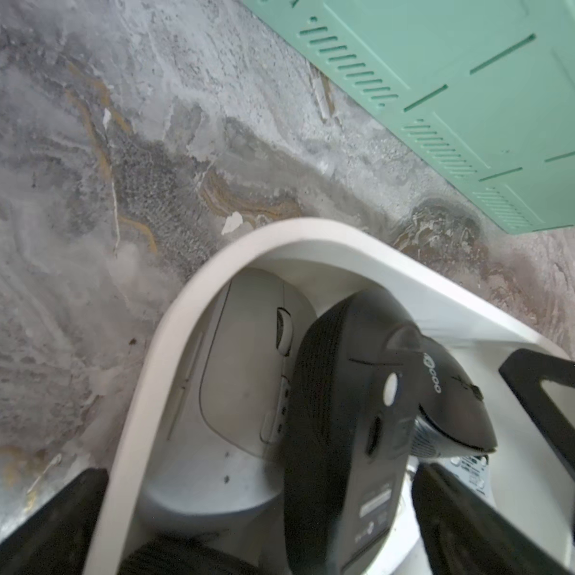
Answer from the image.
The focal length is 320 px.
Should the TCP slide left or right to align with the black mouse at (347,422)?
right
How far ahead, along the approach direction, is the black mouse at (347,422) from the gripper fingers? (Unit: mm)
5 millimeters
